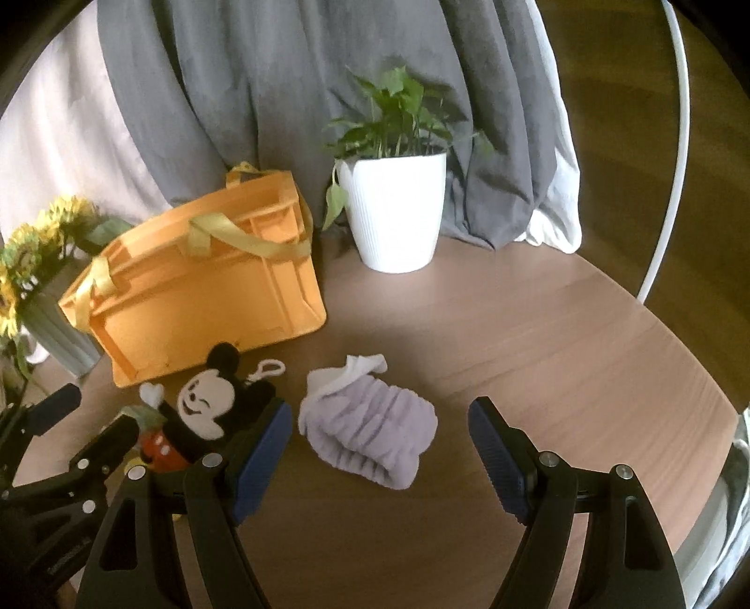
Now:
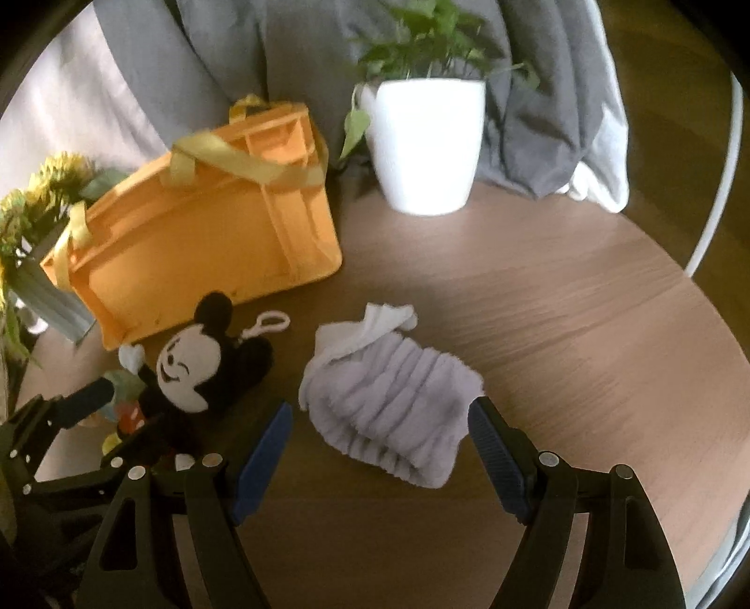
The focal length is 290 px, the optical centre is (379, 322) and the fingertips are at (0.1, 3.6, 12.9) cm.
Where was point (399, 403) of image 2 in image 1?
[372, 424]
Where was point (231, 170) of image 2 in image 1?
[239, 246]
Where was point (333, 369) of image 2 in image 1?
[324, 402]
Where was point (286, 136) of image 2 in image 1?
[281, 218]
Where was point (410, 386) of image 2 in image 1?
[380, 412]
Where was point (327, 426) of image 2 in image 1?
[321, 443]
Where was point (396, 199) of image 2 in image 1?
[371, 259]
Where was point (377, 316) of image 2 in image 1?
[355, 364]
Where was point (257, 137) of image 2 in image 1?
[259, 219]
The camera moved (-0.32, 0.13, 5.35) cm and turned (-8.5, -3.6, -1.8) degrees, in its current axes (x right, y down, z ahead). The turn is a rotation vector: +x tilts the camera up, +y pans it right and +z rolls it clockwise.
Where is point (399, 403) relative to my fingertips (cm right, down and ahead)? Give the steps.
Match in image 1: (372, 424)
Lens distortion: too large to triangulate
Estimated depth: about 12.0 cm
Right of the camera: about 0.8 cm
Down from the camera: about 3.5 cm
Offset = (right, down, depth) - fingertips = (0.8, 3.5, 12.0) - (0.1, 3.6, 12.9) = (0.7, -0.1, -0.9) cm
Is that point where the fingertips would close? yes
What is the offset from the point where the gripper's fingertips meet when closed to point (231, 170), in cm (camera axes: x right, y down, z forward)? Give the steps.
Match in image 1: (239, 246)
Lens distortion: too large to triangulate
Estimated depth: about 14.2 cm
Right of the camera: about -9.1 cm
Down from the camera: about -9.3 cm
Offset = (right, down, depth) - fingertips = (-9.1, -9.3, 14.2) - (0.1, 3.6, 12.9) = (-9.2, -12.9, 1.3) cm
Is that point where the fingertips would close? no
